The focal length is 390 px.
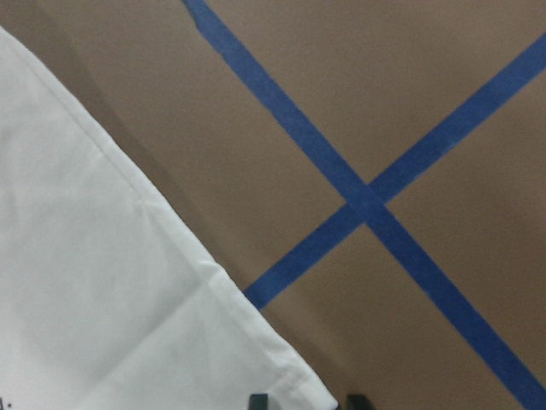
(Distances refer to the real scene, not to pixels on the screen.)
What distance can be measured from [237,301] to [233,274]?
11 millimetres

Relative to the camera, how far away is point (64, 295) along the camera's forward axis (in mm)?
168

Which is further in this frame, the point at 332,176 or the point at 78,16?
the point at 78,16

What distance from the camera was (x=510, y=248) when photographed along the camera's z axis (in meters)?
0.145

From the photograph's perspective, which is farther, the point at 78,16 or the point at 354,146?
the point at 78,16

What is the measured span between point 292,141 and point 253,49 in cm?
4.2

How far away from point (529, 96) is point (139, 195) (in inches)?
6.17

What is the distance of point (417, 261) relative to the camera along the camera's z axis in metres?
0.150

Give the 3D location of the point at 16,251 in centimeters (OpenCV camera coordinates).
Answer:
(-11.3, 2.1, 17.3)

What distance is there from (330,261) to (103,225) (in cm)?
9.6

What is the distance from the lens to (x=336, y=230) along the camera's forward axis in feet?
0.509

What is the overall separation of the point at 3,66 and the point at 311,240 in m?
0.160

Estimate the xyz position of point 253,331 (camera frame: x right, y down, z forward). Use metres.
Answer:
(-0.008, 0.052, 0.160)

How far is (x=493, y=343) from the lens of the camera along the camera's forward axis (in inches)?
5.68

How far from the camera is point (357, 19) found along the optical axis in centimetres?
15.7

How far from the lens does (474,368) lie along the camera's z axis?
0.145m

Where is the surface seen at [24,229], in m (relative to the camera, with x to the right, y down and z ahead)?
(-0.110, 0.011, 0.173)

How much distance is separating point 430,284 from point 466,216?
2.9cm

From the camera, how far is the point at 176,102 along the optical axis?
168mm

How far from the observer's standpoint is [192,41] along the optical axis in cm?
16.8
